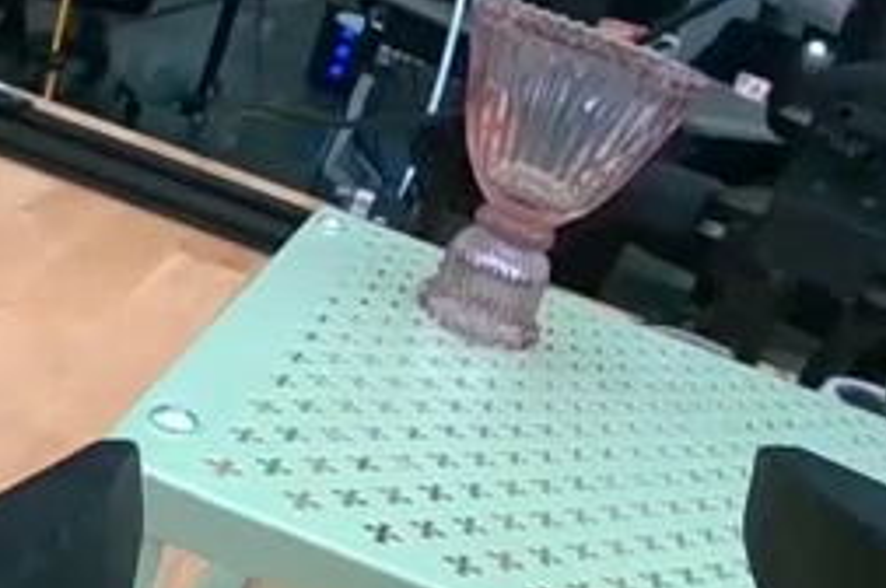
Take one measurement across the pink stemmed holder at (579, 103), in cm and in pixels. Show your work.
True size ≈ 9.1 cm
Edges: (467, 337), (593, 30)
Apparent size = sqrt((593 - 467)^2 + (337 - 30)^2) = 332 px
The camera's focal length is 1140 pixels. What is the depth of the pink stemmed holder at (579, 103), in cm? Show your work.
Distance = focal length * true size / apparent size = 1140 * 9.1 / 332 = 31.2 cm
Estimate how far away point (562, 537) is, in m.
0.233
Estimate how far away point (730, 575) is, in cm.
24.2
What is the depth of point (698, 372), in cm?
37.6
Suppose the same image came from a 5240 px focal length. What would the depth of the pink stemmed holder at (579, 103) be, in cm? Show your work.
Distance = focal length * true size / apparent size = 5240 * 9.1 / 332 = 143.6 cm
